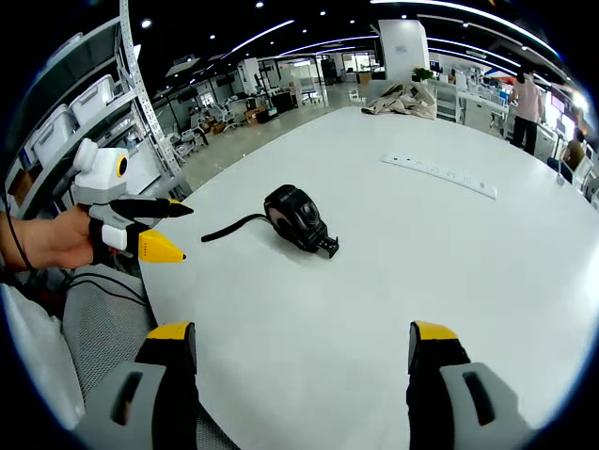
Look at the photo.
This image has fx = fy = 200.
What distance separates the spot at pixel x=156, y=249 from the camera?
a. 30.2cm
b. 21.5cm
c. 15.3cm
c. 15.3cm
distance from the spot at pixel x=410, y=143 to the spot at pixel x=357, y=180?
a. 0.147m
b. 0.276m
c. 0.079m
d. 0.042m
b. 0.276m
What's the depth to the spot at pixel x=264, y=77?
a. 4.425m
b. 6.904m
a. 4.425m
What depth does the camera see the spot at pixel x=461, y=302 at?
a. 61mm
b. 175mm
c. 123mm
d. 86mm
b. 175mm
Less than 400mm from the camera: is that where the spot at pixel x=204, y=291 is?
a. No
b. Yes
b. Yes
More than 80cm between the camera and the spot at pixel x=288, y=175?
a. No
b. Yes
a. No
